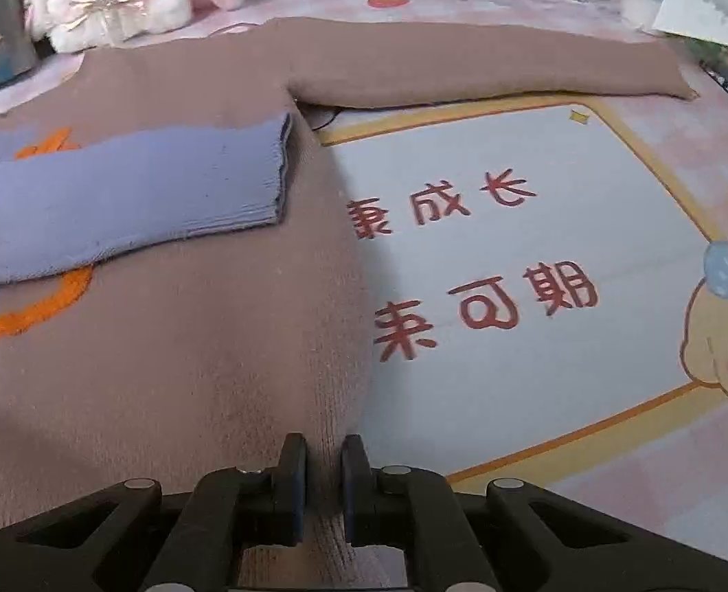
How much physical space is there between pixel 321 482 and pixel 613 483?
10.1 centimetres

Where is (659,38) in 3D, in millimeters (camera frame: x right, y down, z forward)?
(267, -231, 360)

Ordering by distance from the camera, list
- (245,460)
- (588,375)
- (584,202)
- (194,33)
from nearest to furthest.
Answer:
1. (245,460)
2. (588,375)
3. (584,202)
4. (194,33)

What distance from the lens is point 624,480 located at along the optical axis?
0.501 ft

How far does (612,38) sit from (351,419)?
39.2cm

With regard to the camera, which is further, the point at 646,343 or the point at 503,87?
the point at 503,87

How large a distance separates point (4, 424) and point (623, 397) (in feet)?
0.762

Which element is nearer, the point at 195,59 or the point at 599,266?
the point at 599,266

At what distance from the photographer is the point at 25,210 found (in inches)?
8.54

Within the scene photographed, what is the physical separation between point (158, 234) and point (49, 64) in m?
0.397

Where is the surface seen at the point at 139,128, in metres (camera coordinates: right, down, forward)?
(-0.137, -0.106, 0.285)

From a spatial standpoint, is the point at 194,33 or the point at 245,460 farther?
the point at 194,33

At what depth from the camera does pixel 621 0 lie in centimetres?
40.5

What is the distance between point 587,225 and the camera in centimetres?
22.4

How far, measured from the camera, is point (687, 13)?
11.64 inches

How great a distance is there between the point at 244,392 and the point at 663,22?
39.3 cm

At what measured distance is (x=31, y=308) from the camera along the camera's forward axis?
0.614ft

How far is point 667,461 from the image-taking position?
0.155 metres

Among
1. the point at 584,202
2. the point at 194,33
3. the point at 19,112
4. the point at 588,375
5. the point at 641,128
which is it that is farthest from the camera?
the point at 194,33

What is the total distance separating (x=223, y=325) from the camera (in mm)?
174

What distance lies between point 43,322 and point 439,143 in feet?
0.702

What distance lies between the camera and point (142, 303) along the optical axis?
0.600ft

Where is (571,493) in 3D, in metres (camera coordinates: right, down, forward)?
(0.070, 0.064, 0.153)
